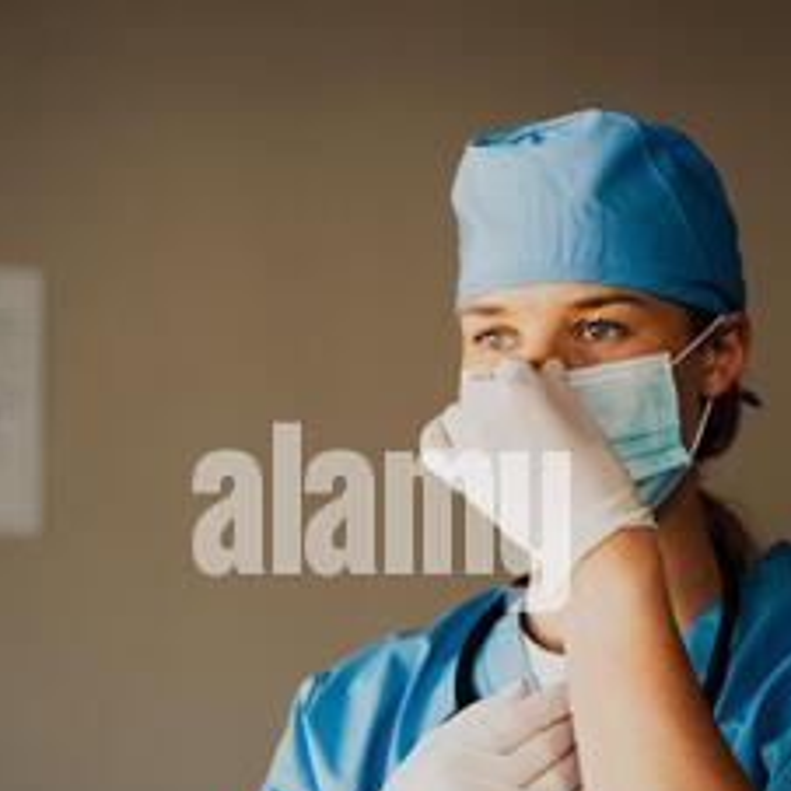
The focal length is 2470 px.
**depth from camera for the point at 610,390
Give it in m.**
The point at 610,390 sits about 1.81 metres away.

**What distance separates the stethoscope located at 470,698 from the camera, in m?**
1.93 metres, roughly.

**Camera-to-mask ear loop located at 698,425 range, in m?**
The depth is 1.88 metres.

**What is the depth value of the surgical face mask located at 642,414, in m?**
It's roughly 1.82 metres from the lens.

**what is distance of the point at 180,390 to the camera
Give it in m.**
Somewhere near 2.41 metres.

